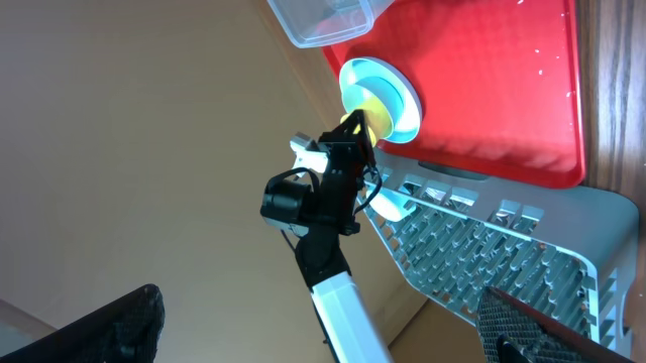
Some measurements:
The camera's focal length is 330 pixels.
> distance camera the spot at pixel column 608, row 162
15.3 inches.
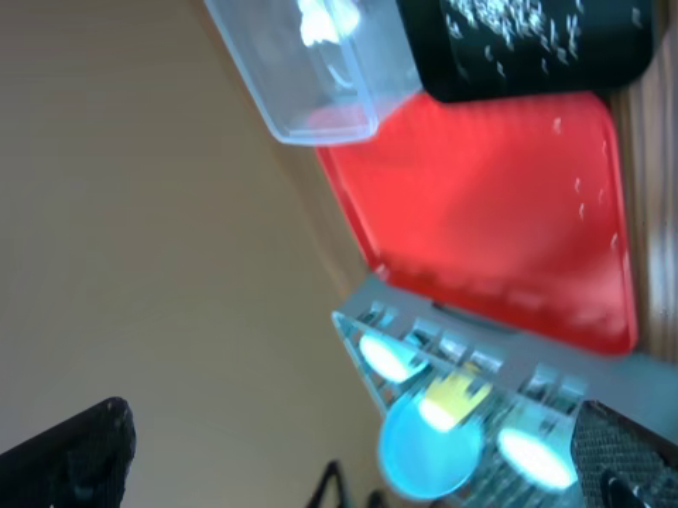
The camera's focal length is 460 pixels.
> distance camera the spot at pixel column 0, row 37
22.5 inches.
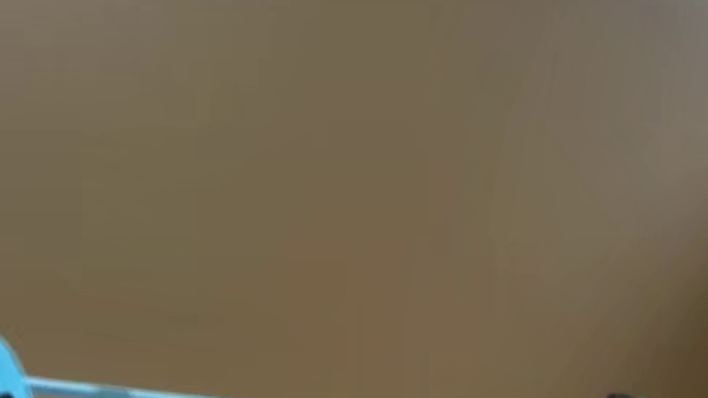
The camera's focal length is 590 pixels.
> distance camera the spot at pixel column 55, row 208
22.4 inches.
